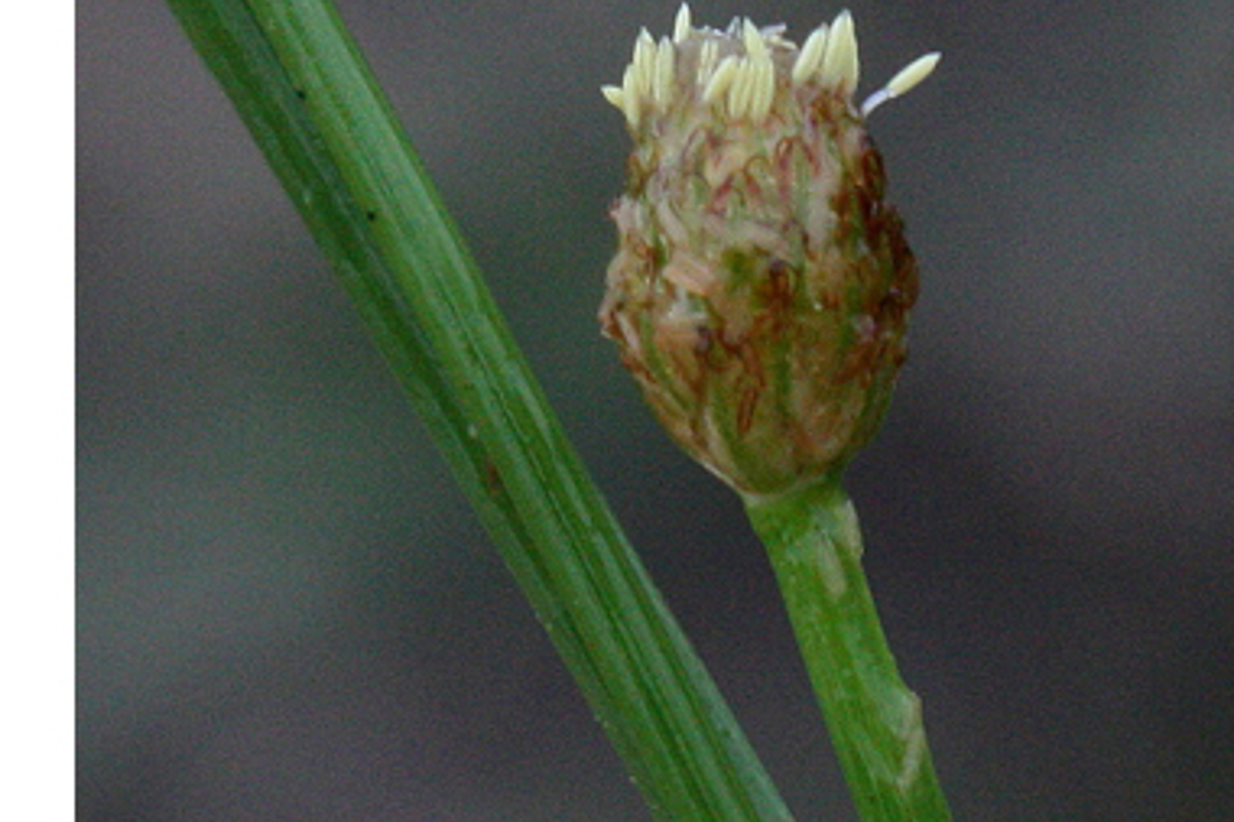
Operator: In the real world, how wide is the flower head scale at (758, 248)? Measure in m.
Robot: 0.007 meters.
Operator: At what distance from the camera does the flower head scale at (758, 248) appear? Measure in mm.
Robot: 75 millimeters.
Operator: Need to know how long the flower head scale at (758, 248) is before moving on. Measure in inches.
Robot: 0.5 inches.
